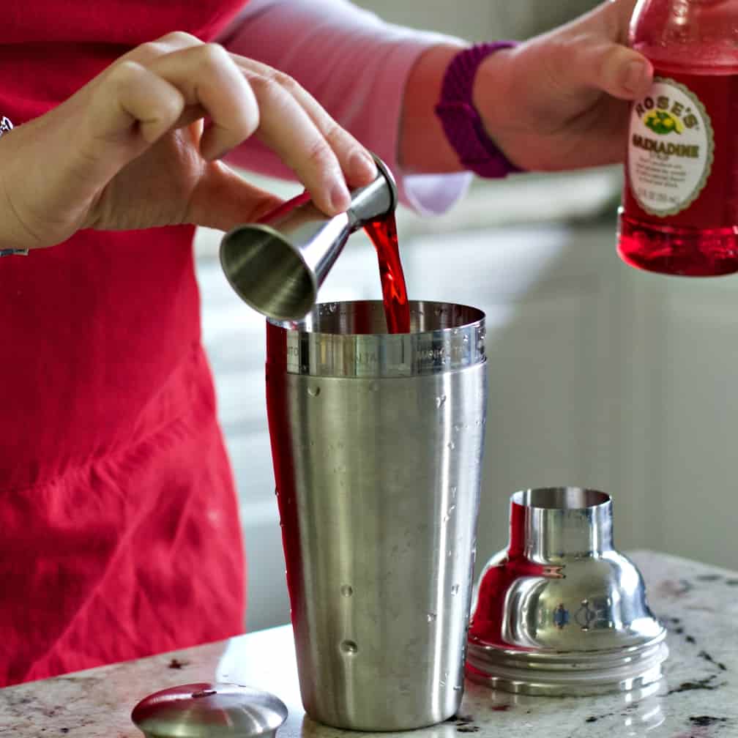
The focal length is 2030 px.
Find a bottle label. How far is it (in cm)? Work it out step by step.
Location: (669, 148)
Endpoints: (665, 215), (672, 80)
Size in pixels = √((672 − 665)² + (215 − 80)²) = 135 px
True size ≈ 5.9 cm
Distance = focal length × true size / size in pixels = 2030 × 5.9 / 135 = 88.7 cm
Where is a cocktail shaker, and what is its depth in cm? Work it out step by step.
Location: (378, 504)
Endpoints: (375, 304), (381, 729)
Size in pixels = √((381 − 375)² + (729 − 304)²) = 425 px
True size ≈ 15.8 cm
Distance = focal length × true size / size in pixels = 2030 × 15.8 / 425 = 75.5 cm
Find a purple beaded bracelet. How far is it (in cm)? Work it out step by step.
Location: (468, 115)
Endpoints: (460, 52), (479, 176)
Size in pixels = √((479 − 460)² + (176 − 52)²) = 125 px
True size ≈ 6.6 cm
Distance = focal length × true size / size in pixels = 2030 × 6.6 / 125 = 107.2 cm
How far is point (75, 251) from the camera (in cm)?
94.2
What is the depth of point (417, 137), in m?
1.097
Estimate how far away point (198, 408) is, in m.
1.042
